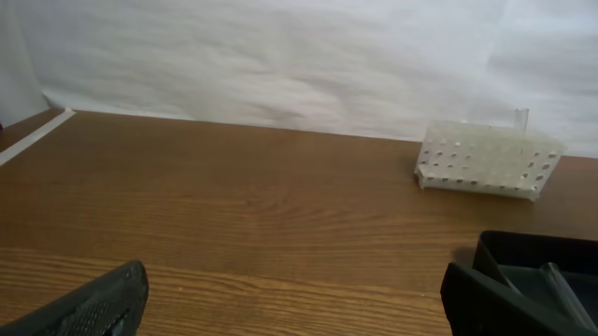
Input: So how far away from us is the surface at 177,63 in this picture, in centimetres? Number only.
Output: 57.1
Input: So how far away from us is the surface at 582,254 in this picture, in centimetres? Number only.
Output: 32.5
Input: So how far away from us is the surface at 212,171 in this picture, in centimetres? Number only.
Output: 47.3
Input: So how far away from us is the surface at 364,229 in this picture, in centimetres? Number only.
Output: 38.1
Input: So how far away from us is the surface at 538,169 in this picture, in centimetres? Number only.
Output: 43.6
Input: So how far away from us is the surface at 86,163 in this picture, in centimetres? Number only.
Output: 46.7
